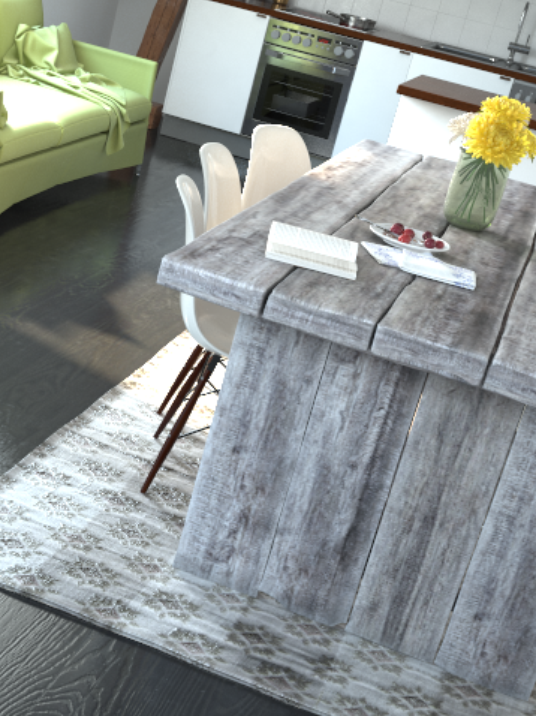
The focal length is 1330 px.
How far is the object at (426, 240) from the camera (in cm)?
333.5
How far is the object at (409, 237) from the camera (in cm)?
333.3
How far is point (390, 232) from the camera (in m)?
3.329
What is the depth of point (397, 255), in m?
3.160
